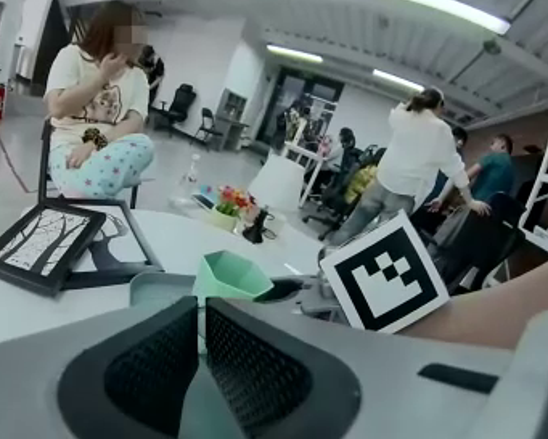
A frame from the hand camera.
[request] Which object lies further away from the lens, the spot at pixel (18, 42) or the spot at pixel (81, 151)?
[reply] the spot at pixel (18, 42)
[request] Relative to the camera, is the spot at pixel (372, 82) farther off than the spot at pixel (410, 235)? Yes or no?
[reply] yes
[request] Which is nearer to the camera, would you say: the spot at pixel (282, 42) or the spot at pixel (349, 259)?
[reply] the spot at pixel (349, 259)
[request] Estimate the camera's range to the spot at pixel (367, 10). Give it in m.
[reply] 2.62 metres
